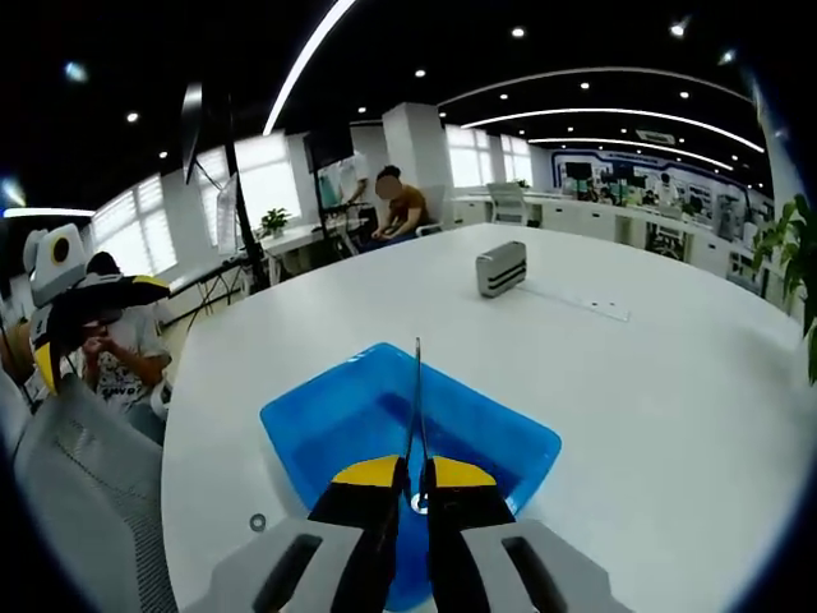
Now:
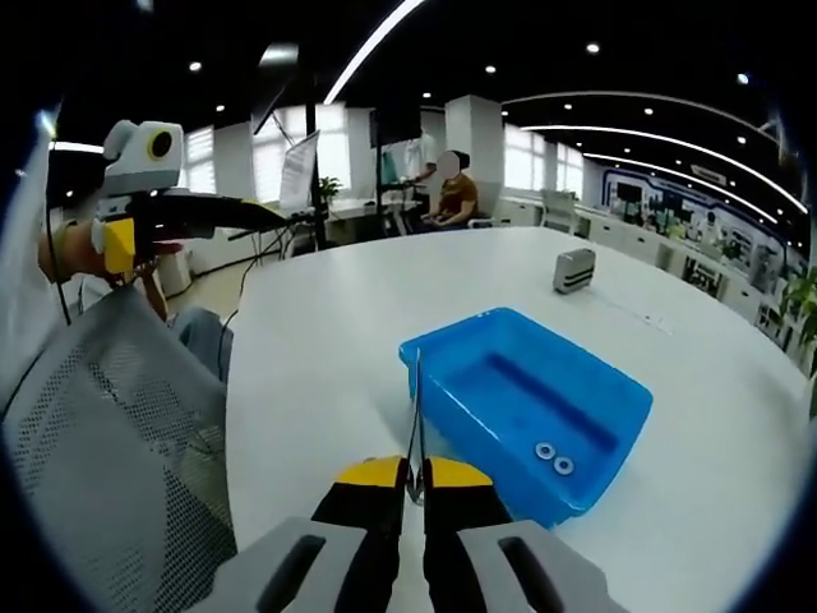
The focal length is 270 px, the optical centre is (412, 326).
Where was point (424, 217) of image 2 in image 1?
[374, 234]
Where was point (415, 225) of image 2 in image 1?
[366, 242]
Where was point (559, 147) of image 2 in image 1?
[503, 138]
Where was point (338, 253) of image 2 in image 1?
[271, 294]
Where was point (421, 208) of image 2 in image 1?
[369, 225]
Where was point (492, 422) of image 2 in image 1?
hidden
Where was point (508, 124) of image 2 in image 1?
[448, 125]
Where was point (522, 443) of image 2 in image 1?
hidden
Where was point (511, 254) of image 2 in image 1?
[441, 262]
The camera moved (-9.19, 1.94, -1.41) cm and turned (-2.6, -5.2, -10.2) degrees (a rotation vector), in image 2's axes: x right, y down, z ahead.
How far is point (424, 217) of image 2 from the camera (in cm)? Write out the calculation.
Match in image 1: (374, 234)
Lens distortion: small
Corrected for the turn = (374, 234) rotated by (2.6, 5.2, 10.2) degrees = (416, 218)
Shift in x = 416 - 424 = -8 px, too small to triangulate
Estimated depth ≈ 224.4 cm
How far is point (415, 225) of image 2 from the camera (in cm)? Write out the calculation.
Match in image 1: (366, 242)
Lens distortion: small
Corrected for the turn = (366, 242) rotated by (2.6, 5.2, 10.2) degrees = (407, 224)
Shift in x = 407 - 415 = -8 px, too small to triangulate
Estimated depth ≈ 222.4 cm
